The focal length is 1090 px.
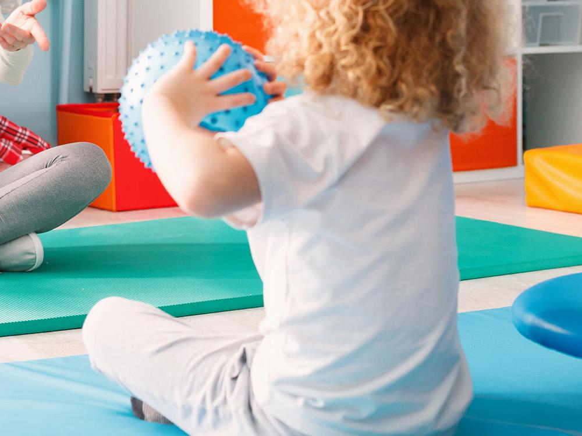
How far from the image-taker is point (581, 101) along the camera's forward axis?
13.2ft

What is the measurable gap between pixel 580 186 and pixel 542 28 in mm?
997

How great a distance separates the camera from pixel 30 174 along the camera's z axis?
218cm

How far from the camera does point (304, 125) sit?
2.96 ft

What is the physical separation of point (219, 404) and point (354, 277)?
218 millimetres

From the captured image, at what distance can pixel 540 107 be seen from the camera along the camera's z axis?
419 cm

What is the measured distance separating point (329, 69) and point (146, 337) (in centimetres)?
38

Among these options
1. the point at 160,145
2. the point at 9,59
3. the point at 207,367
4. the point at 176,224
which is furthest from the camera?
the point at 176,224

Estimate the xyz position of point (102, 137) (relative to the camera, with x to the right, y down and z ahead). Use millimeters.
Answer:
(-557, -238, 3230)

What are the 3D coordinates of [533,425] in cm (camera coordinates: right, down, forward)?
(28, 24, 124)

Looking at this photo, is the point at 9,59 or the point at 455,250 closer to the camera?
the point at 455,250

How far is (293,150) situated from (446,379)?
0.99 feet

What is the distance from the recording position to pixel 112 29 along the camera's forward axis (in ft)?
11.6

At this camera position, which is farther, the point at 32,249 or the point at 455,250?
the point at 32,249

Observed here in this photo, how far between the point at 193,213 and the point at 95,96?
2920 mm

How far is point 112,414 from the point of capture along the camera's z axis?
1290 mm

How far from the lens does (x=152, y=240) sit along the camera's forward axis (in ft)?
8.39

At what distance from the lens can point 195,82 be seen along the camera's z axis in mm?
984

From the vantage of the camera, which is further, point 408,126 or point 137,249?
point 137,249

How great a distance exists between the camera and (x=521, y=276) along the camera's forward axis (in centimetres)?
219

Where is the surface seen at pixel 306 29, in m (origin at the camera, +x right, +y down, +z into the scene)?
(0.01, -0.16, 0.94)

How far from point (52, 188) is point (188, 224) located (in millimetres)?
685

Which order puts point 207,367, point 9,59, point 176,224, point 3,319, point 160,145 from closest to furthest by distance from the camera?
point 160,145 → point 207,367 → point 3,319 → point 9,59 → point 176,224
